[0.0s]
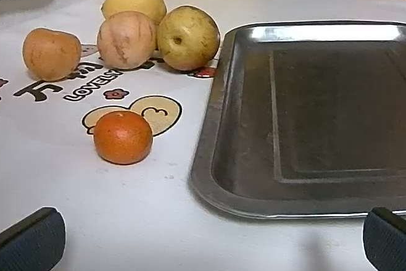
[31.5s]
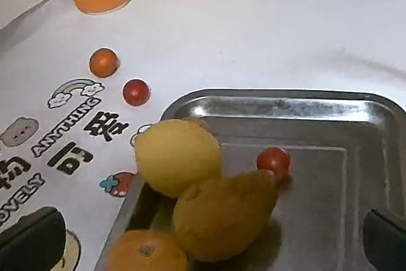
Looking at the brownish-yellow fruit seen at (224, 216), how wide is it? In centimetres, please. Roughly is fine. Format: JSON {"answer_cm": 6}
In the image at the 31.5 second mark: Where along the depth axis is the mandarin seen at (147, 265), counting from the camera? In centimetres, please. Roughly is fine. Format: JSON {"answer_cm": 26}
